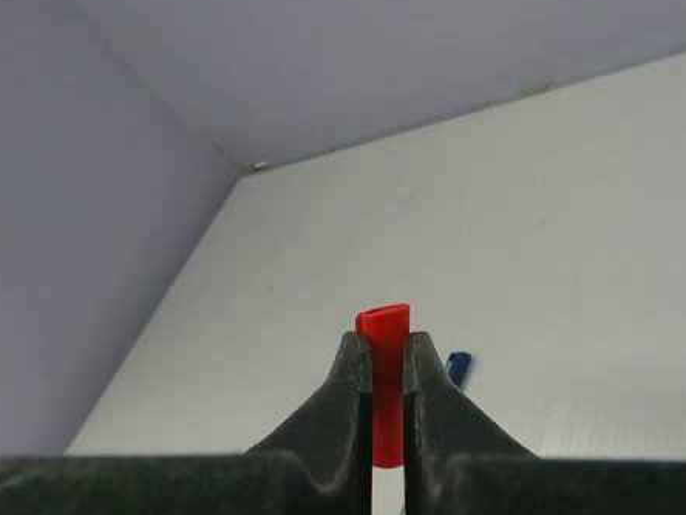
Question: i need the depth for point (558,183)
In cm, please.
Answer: 48.3

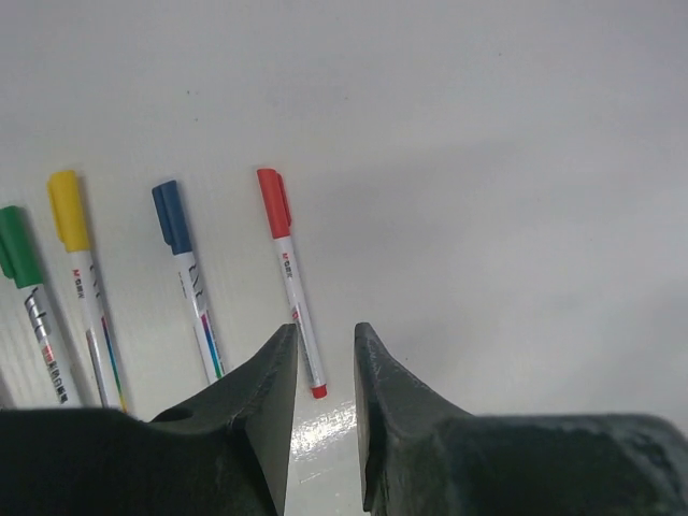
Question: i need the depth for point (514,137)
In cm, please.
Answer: 31.4

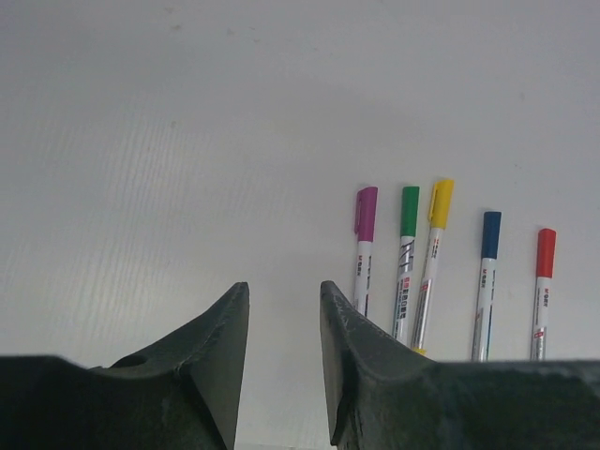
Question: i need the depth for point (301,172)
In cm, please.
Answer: 27.0

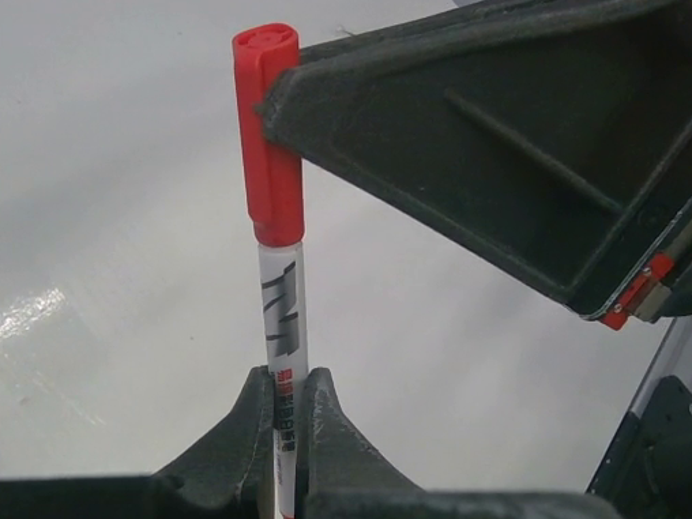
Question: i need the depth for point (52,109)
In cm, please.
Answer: 32.1

